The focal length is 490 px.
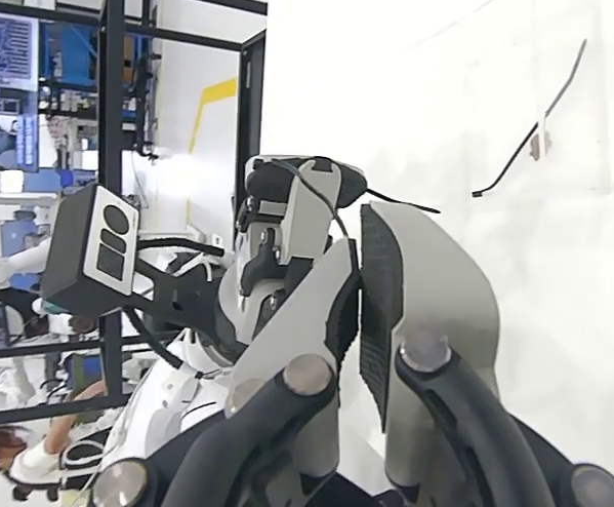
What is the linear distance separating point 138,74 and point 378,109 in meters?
4.285

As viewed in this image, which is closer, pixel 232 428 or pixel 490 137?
pixel 232 428

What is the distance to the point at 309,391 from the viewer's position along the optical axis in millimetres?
82

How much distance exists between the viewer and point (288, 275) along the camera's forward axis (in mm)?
262

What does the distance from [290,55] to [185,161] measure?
3546 millimetres

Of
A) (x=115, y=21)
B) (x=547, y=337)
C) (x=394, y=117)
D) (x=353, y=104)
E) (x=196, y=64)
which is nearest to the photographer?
(x=547, y=337)

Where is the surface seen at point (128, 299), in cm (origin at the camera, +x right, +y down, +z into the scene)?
(-10.0, 2.7, 29.4)

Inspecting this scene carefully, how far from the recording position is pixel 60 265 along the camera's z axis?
282mm

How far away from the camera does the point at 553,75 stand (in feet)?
0.750

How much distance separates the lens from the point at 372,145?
1.275 ft

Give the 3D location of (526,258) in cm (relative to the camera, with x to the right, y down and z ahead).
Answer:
(11.3, 0.5, 25.3)

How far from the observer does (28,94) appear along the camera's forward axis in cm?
367.9

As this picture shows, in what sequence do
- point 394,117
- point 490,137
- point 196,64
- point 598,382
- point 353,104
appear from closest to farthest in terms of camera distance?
point 598,382, point 490,137, point 394,117, point 353,104, point 196,64

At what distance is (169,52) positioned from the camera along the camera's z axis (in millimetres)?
4152

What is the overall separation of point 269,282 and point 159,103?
14.821ft

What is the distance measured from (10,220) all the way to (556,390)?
4.020 meters

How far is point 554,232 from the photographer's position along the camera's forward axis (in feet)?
0.771

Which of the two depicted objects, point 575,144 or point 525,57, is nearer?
point 575,144

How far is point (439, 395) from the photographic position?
0.256 ft

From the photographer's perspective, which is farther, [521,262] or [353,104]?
[353,104]

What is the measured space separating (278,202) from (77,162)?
384.4 centimetres

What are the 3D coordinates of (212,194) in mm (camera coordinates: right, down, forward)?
(-643, -364, 3379)

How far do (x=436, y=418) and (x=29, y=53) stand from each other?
4.315 metres
